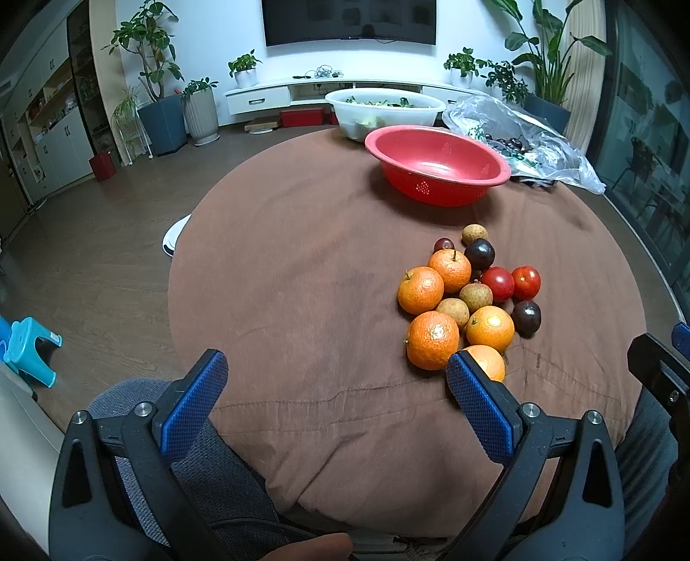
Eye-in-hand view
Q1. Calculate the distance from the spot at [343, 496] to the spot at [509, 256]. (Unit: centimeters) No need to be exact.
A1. 27 centimeters

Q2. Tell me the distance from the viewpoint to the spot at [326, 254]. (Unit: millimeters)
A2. 256 millimeters

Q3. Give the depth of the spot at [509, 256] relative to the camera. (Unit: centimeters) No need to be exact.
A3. 25 centimeters

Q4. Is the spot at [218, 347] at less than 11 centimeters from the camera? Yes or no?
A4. No

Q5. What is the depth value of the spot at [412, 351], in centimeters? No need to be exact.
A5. 16 centimeters

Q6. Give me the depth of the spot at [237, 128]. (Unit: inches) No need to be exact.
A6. 82 inches

